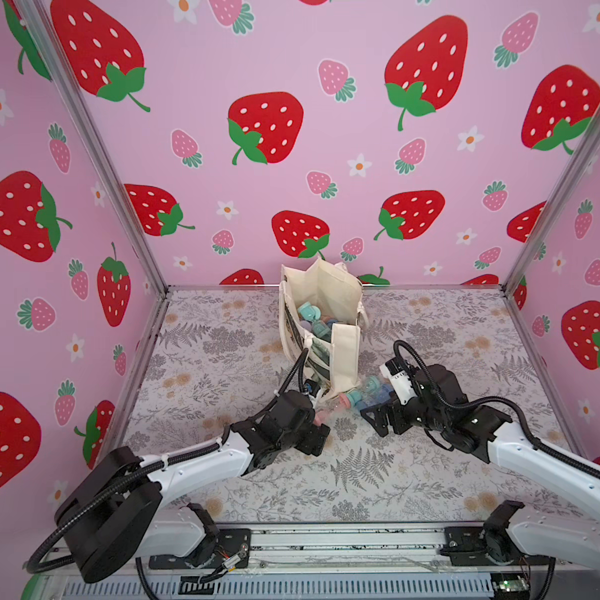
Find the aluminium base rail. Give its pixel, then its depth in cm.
(288, 562), 74.3 cm
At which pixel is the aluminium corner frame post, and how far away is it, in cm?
(597, 130), 85.4 cm
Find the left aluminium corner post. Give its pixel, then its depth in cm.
(80, 108), 80.9 cm
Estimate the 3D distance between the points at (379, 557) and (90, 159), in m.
1.12
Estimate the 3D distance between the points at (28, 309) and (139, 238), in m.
0.44
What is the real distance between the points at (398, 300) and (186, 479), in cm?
88.7
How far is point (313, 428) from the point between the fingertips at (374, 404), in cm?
15.3
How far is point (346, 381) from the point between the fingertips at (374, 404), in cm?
17.1
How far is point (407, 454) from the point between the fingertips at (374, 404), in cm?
17.4
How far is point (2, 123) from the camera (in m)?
0.65
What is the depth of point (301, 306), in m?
0.96
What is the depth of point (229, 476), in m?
0.58
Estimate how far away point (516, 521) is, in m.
0.64
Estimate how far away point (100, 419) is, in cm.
93.5
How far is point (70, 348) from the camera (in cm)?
81.9
